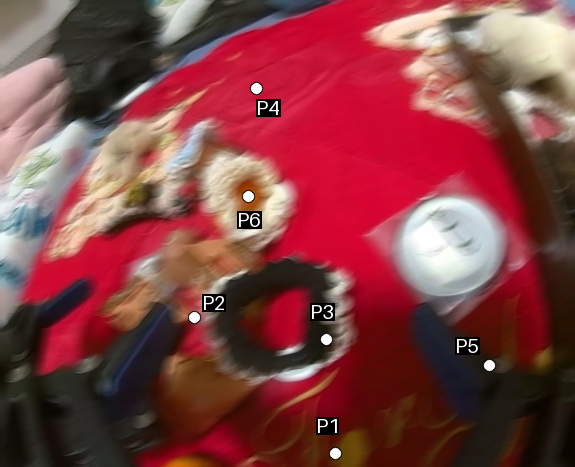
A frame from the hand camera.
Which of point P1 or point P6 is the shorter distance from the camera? point P1
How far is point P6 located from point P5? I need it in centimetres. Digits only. 15.0
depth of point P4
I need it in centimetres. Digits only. 32.7
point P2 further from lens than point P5 Yes.
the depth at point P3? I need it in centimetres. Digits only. 11.5
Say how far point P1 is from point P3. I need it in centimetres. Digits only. 5.5
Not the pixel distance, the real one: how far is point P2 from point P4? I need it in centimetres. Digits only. 28.4
